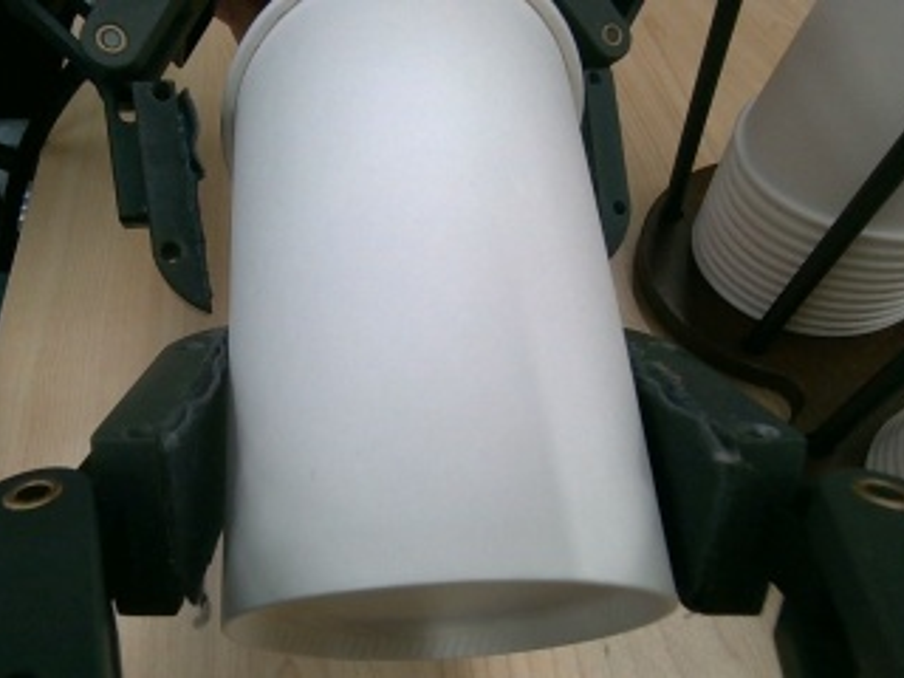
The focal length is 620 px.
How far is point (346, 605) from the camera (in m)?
0.07
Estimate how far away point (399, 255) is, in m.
0.07
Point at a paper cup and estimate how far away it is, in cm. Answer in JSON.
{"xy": [444, 529], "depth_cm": 5.9}
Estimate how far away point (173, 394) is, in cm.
7.3
